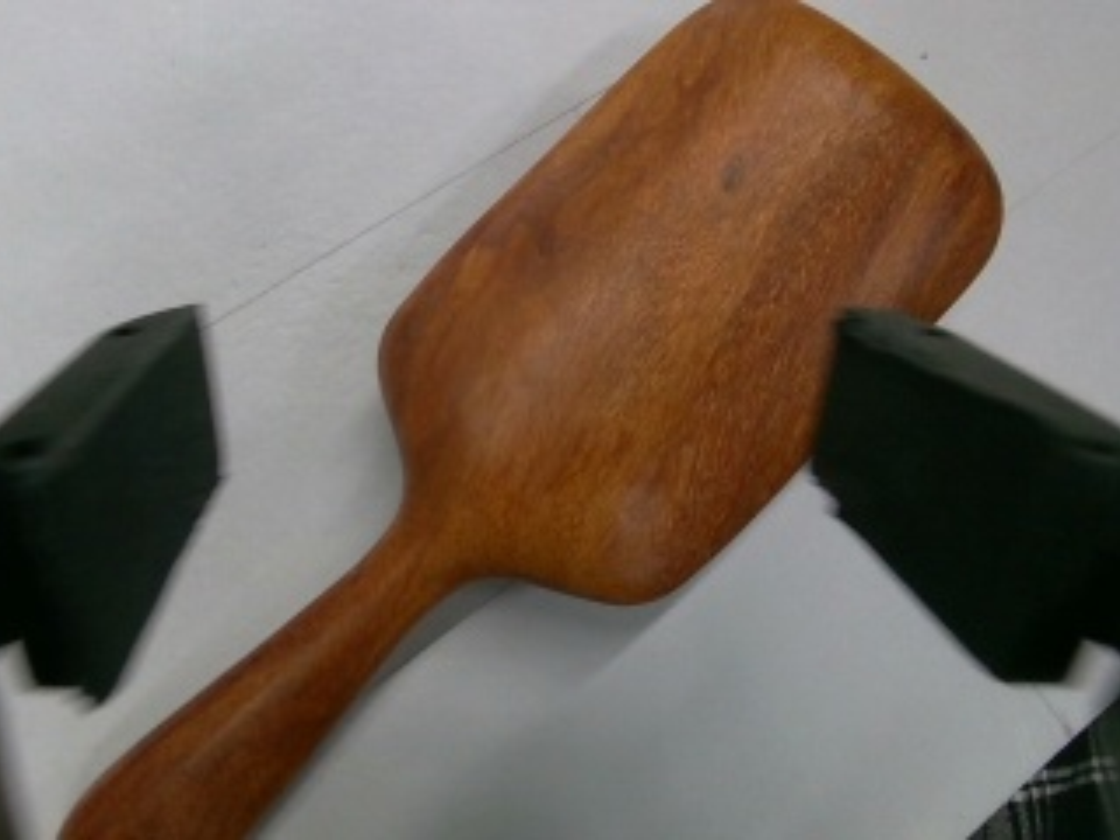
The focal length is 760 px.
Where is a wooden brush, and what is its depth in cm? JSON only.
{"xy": [673, 330], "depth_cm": 14.7}
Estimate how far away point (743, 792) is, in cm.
17.3
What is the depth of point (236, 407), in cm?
18.3
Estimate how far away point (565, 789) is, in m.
0.17
